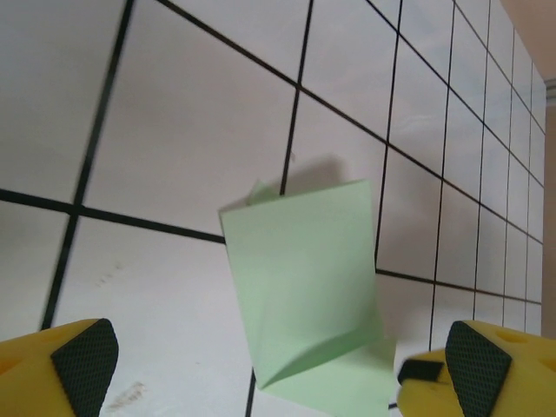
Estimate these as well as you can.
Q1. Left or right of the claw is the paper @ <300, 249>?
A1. Right.

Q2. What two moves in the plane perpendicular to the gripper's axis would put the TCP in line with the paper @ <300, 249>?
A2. 0.012 meters to the right, then 0.040 meters down.

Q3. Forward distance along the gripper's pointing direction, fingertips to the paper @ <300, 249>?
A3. 0.105 meters.

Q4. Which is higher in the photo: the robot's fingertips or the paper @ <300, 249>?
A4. The paper @ <300, 249>.

